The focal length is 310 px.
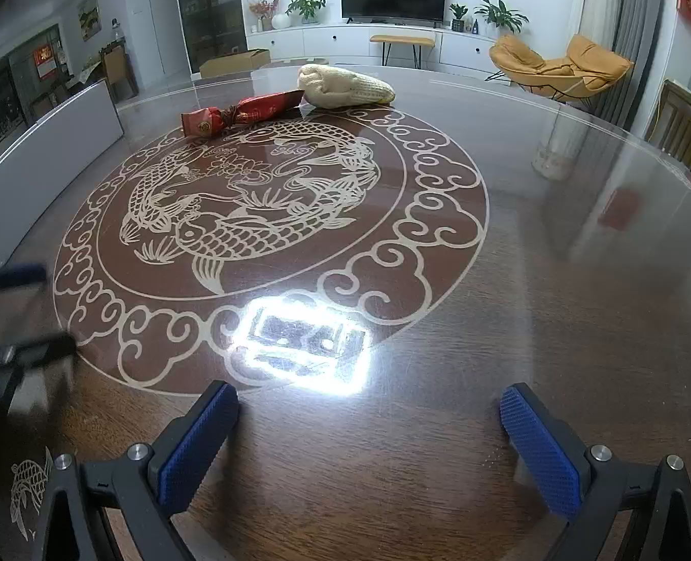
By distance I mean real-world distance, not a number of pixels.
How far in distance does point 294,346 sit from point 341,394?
0.03 meters

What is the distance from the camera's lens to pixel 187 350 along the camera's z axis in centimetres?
12.9

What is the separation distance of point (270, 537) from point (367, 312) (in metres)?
0.10

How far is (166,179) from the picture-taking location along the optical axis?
0.23 meters

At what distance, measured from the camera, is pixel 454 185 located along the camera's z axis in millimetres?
197

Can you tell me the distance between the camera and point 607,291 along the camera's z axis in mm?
135

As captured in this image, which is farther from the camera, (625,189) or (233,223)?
(625,189)

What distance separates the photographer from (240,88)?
396 millimetres

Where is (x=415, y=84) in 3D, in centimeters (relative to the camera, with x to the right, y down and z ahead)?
(9.0, -27.1, 36.2)

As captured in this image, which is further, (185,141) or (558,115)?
(558,115)

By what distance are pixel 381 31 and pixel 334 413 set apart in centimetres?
322.3

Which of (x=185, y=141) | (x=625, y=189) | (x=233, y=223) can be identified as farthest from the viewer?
(x=185, y=141)

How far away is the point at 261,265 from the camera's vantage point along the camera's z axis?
0.16m

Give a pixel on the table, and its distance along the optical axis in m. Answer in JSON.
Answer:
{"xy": [515, 302], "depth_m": 0.136}

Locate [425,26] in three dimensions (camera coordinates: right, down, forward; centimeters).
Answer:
(69.8, -244.2, 218.3)

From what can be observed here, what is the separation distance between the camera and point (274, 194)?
0.648ft

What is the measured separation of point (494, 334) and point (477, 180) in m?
0.12

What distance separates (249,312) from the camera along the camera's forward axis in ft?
0.46
